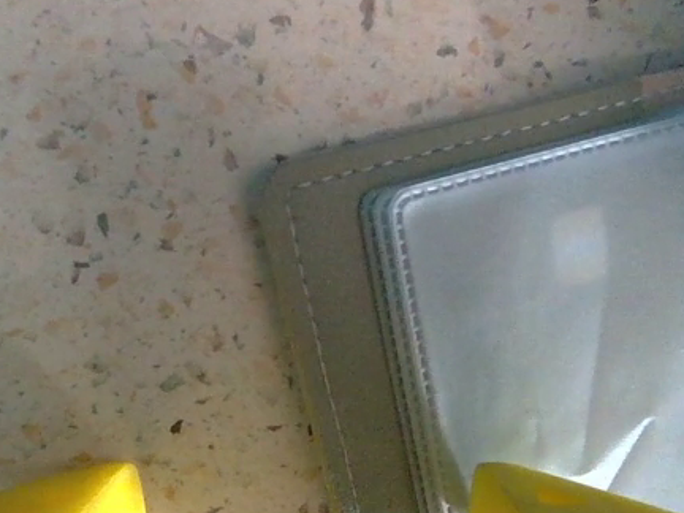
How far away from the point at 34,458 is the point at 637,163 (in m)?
0.099

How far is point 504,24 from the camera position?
91 mm

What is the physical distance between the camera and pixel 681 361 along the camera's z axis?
3.98 inches

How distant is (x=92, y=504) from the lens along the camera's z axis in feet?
0.238

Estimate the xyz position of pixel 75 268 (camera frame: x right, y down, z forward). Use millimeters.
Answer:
(-36, 2, 81)

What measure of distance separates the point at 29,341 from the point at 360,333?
0.047 metres

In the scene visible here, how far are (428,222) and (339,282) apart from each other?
0.016 metres

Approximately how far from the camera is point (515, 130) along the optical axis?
0.095 metres

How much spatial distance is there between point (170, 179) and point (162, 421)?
36 millimetres

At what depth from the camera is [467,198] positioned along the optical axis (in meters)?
0.090

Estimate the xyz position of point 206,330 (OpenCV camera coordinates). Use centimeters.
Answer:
(-2.0, 1.1, 8.8)

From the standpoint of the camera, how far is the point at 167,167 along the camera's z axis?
8.2 cm

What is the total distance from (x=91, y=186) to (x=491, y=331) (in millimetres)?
60

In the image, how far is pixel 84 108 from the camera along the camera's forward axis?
0.254 ft

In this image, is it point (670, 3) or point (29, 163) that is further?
point (670, 3)

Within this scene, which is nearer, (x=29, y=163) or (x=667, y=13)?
(x=29, y=163)

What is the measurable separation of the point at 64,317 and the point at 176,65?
37 mm

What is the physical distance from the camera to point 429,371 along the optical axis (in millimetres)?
93

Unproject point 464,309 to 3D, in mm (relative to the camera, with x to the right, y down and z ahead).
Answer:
(18, 8, 92)

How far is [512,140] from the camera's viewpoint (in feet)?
0.312
